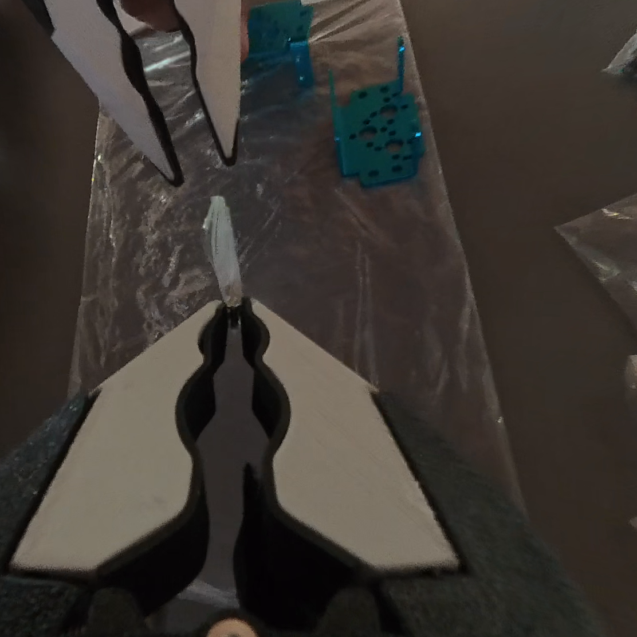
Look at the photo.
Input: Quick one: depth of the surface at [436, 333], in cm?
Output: About 18.7 centimeters.
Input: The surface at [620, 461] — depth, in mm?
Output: About 162 millimeters.
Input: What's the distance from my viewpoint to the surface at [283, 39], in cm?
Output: About 23.9 centimeters.
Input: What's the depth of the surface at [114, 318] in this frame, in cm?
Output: About 20.9 centimeters.
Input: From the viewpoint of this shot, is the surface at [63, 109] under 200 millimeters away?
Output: No.
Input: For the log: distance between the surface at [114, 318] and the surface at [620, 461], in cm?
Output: About 20.2 centimeters.
